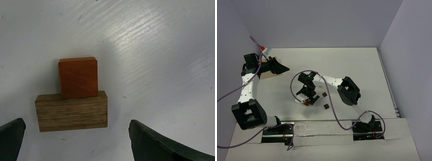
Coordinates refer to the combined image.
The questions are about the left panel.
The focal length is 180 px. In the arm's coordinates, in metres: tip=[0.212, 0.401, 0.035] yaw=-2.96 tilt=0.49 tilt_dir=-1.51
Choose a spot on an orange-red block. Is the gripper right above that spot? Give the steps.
Orange-red block: pixel (78, 77)
Spot straight below the gripper: (75, 118)
Gap right in the picture ~ 0.003 m
Gap up in the picture ~ 0.035 m
Picture right, in the arm's axes = (cos(yaw), sin(yaw)) = (cos(-2.96), sin(-2.96)) = (-0.984, -0.181)
Picture up, in the arm's axes = (-sin(yaw), cos(yaw)) = (0.181, -0.984)
Move = gap right * picture right + gap up * picture up = 0.003 * (-0.984, -0.181) + 0.035 * (0.181, -0.984) = (0.003, -0.035) m
New position = tip + move = (0.212, 0.401) + (0.003, -0.035) = (0.215, 0.366) m
Length of the move = sqrt(0.003**2 + (-0.035)**2) = 0.035 m
Lined up (within 0.02 m)? 0.035 >= 0.02, so no
